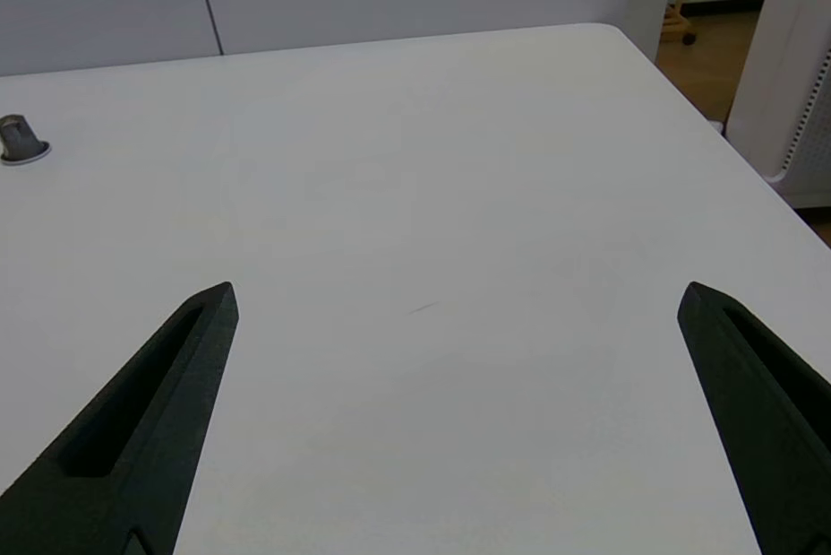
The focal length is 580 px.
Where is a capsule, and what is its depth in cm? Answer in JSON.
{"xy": [18, 139], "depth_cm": 45.7}
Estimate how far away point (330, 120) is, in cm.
48.3
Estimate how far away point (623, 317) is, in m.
0.320
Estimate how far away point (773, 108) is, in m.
1.297
